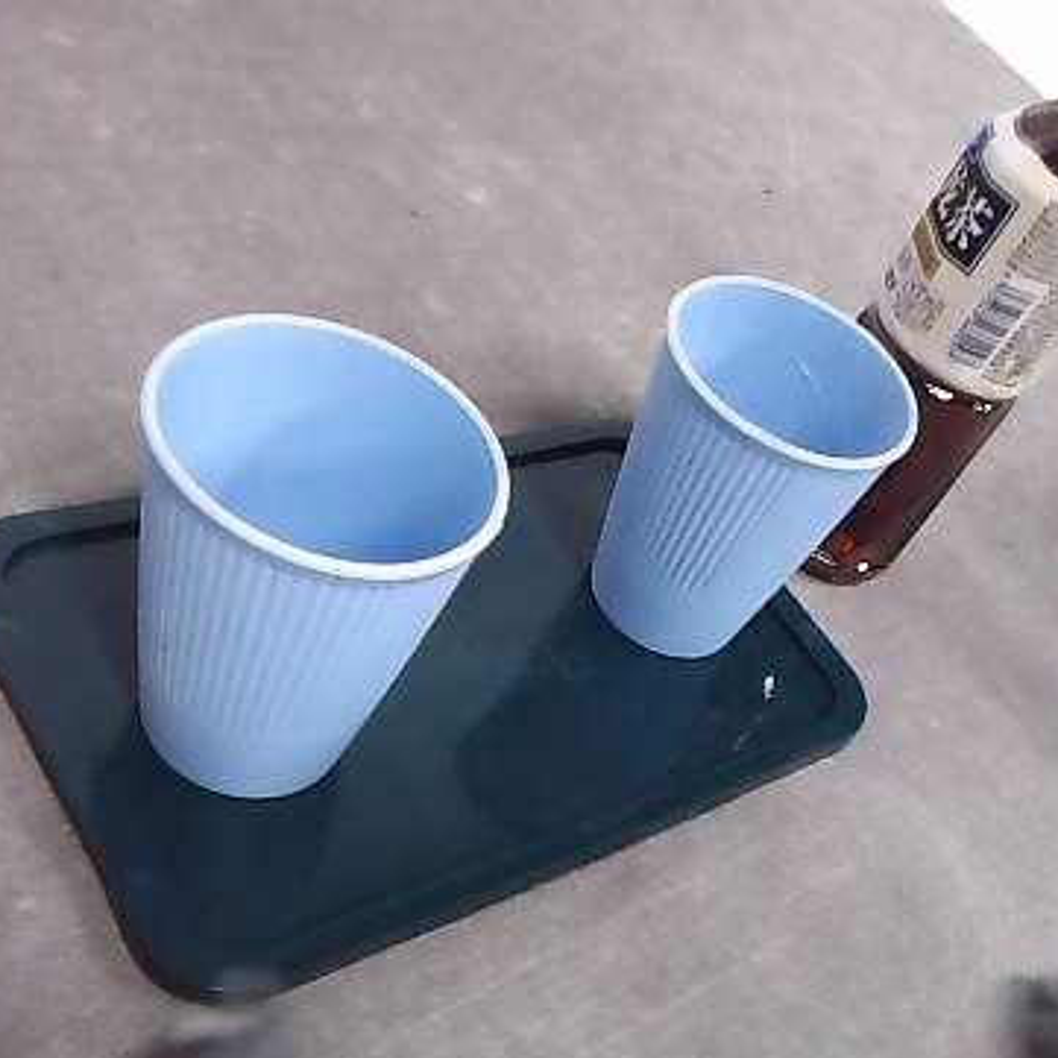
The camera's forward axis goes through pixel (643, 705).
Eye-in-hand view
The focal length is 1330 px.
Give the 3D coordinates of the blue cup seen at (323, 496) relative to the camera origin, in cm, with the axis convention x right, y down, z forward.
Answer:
(-8.4, -5.5, 35.0)
